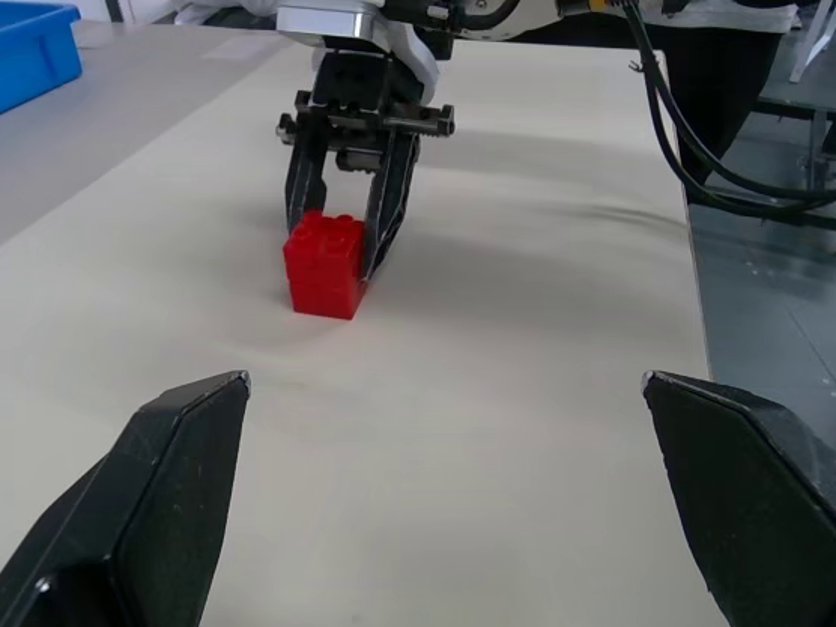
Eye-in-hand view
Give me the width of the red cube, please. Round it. about 0.03 m
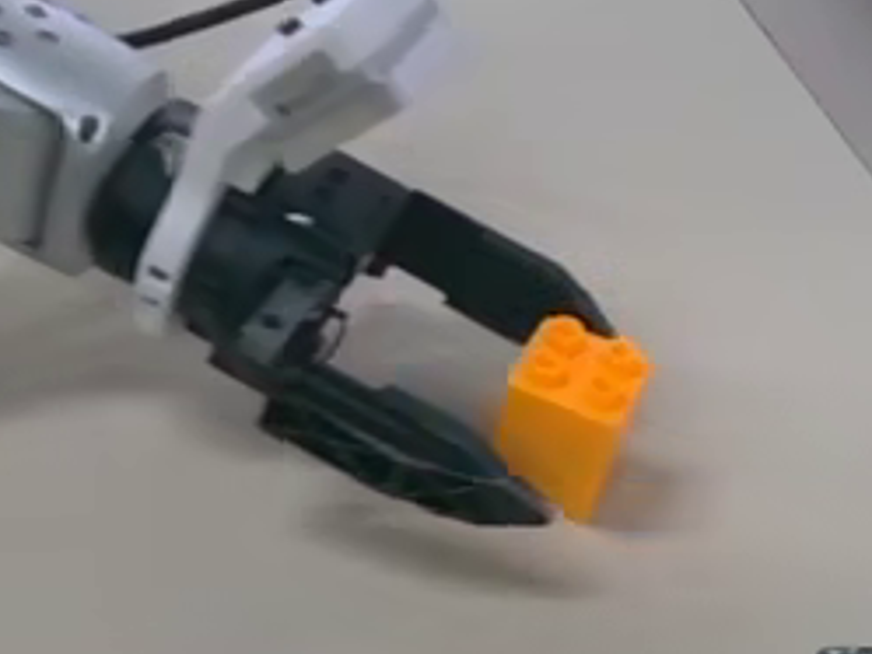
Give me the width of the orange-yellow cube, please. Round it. about 0.03 m
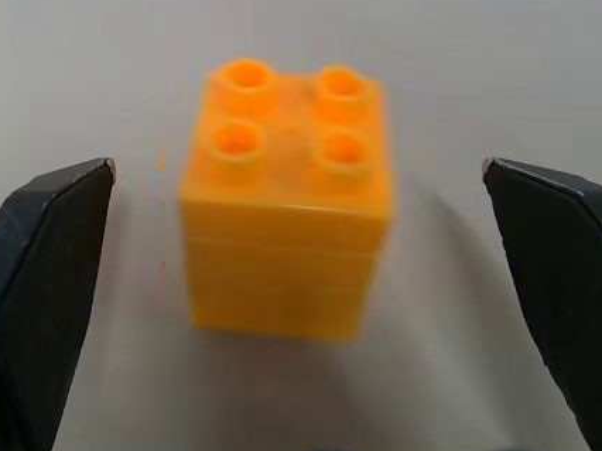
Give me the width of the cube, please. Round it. about 0.03 m
